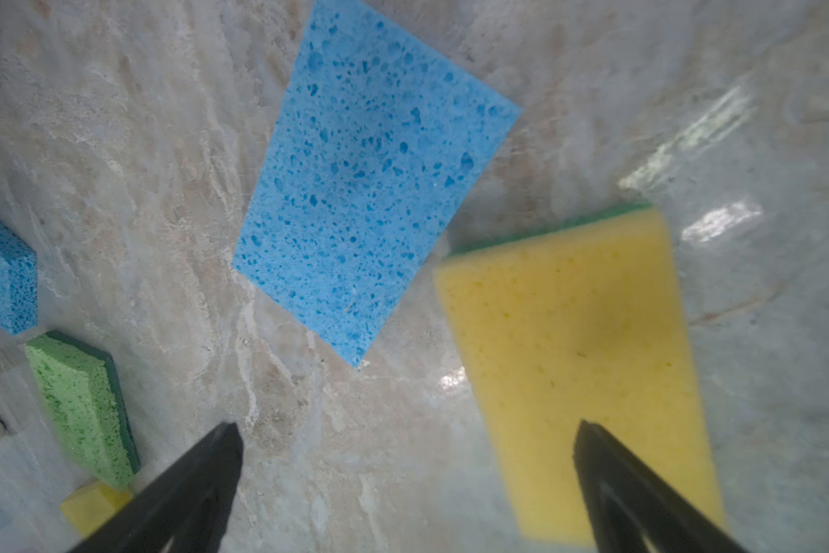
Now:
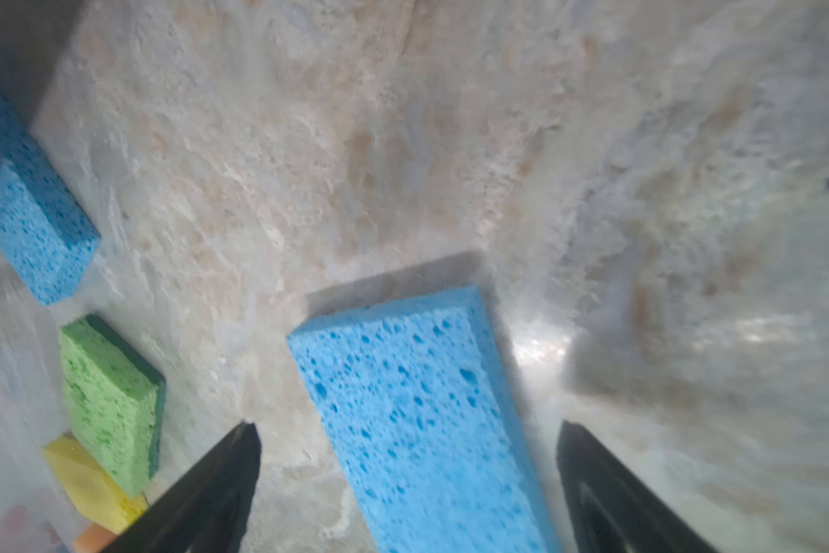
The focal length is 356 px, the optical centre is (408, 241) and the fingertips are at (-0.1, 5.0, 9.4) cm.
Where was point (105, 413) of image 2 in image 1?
[73, 406]
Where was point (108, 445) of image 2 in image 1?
[85, 441]
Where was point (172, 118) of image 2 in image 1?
[39, 122]
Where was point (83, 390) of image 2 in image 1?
[55, 395]
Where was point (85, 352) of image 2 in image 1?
[44, 352]
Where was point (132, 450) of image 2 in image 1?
[100, 429]
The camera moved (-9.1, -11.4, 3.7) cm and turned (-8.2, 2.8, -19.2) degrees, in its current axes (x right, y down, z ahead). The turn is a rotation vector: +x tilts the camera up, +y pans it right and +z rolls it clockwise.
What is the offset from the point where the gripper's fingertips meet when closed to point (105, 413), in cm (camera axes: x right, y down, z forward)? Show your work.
In image 1: (73, 406)
Lens distortion: small
Corrected for the turn = (73, 406) rotated by (8.2, -2.8, 19.2) degrees = (22, 234)
Parallax in y = 234 - 413 = -179 px
Pixels from centre = 234 - 241 = -7 px
Depth = (focal length * move down - pixels from centre * move ahead) / parallax = (356 * (-11.4) - (-7) * 3.7) / (-179) = (-4058.4 - (-25.9)) / (-179) = -4032.5 / (-179) = 22.5 cm
Right of the camera ≈ -19.2 cm
Down from the camera ≈ 10.2 cm
From the fingertips = (right, down, depth) - fingertips = (-19.2, 10.2, 22.5) - (-0.1, 5.0, 9.4) = (-19.1, 5.2, 13.1) cm
Between the fingers? no
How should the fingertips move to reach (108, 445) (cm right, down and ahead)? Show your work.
In image 1: (85, 441)
Lens distortion: small
Corrected for the turn = (85, 441) rotated by (8.2, -2.8, 19.2) degrees = (28, 271)
Parallax in y = 271 - 445 = -174 px
Pixels from centre = 271 - 241 = 30 px
Depth = (focal length * move down - pixels from centre * move ahead) / parallax = (356 * (-11.4) - 30 * 3.7) / (-174) = (-4058.4 - 111) / (-174) = -4169.4 / (-174) = 24.0 cm
Right of the camera ≈ -20.3 cm
Down from the camera ≈ 12.9 cm
From the fingertips = (right, down, depth) - fingertips = (-20.3, 12.9, 24.0) - (-0.1, 5.0, 9.4) = (-20.2, 7.9, 14.6) cm
Between the fingers? no
